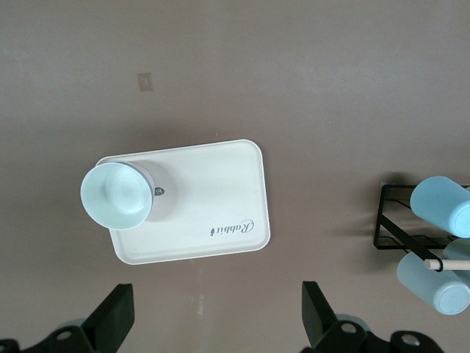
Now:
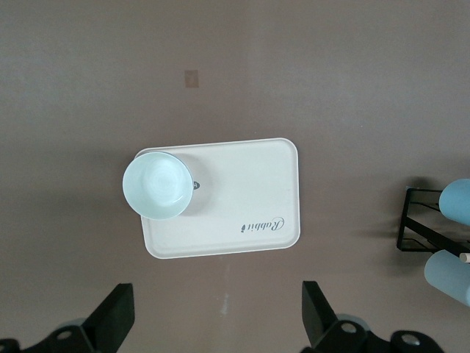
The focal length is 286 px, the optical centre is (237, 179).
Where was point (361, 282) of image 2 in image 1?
[338, 280]
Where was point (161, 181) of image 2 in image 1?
[124, 189]
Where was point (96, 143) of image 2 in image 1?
[56, 154]
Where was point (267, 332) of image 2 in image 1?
[245, 330]
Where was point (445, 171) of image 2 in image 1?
[422, 165]
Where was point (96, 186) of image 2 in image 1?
[61, 196]
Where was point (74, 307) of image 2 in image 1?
[53, 312]
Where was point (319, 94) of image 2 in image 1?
[281, 90]
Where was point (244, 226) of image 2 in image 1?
[213, 229]
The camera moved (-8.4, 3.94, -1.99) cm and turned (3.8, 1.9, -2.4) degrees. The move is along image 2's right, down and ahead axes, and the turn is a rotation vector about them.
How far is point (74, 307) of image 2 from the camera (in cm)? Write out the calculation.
Same point in image 1: (53, 312)
Lens distortion: small
Without the rotation = (53, 312) rotated by (-3.8, -1.9, 2.4) degrees = (27, 331)
Shift in x = 27 - 74 = -47 px
Pixels from centre = 27 - 237 = -210 px
Depth = (focal length * move right - pixels from centre * move ahead) / shift = (286 * (-8.4) - (-210) * (-1.99)) / (-47) = (-2402.4 - 417.9) / (-47) = -2820.3 / (-47) = 60.0 cm
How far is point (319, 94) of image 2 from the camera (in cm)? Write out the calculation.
Same point in image 1: (281, 90)
Lens distortion: small
Without the rotation = (281, 90) rotated by (-3.8, -1.9, 2.4) degrees = (274, 112)
Shift in x = 274 - 319 = -45 px
Pixels from centre = 274 - 237 = 37 px
Depth = (focal length * move right - pixels from centre * move ahead) / shift = (286 * (-8.4) - 37 * (-1.99)) / (-45) = (-2402.4 - (-73.63)) / (-45) = -2328.77 / (-45) = 51.8 cm
